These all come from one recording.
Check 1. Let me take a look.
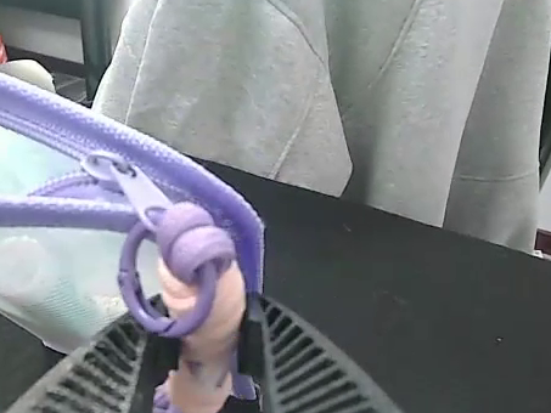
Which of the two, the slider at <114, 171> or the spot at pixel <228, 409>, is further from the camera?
the spot at pixel <228, 409>

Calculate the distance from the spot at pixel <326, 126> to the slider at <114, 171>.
43.9 centimetres

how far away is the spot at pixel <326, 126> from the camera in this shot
54.0 centimetres

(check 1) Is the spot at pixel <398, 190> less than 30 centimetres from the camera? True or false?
false

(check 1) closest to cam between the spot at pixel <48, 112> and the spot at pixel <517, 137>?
the spot at pixel <48, 112>

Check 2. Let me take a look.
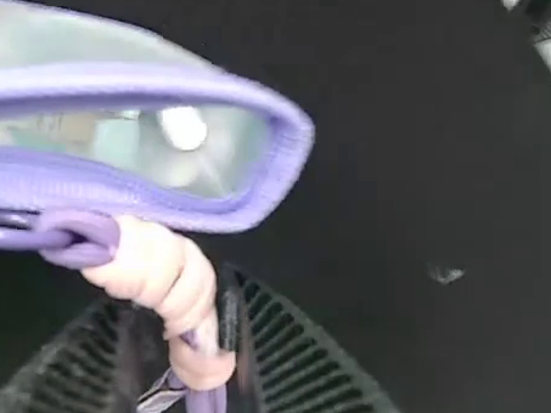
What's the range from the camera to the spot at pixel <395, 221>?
36.3 centimetres

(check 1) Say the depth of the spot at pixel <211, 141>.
51.8 centimetres

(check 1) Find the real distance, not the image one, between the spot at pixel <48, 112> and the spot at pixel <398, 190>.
53.6 centimetres

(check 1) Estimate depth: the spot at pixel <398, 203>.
63.1 centimetres

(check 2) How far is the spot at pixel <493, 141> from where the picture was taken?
39.6 centimetres

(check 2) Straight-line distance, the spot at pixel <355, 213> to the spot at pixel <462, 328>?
11.1 centimetres

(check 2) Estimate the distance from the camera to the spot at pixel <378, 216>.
35.8 centimetres

